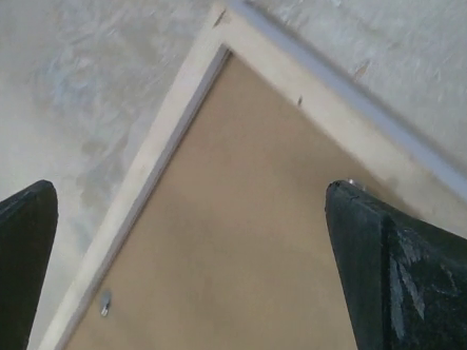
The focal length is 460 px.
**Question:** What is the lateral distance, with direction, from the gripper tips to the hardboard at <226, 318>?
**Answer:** right by 1.8 cm

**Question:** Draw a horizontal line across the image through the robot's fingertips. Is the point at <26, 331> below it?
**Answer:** yes

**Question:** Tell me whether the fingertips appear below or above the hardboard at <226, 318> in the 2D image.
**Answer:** above

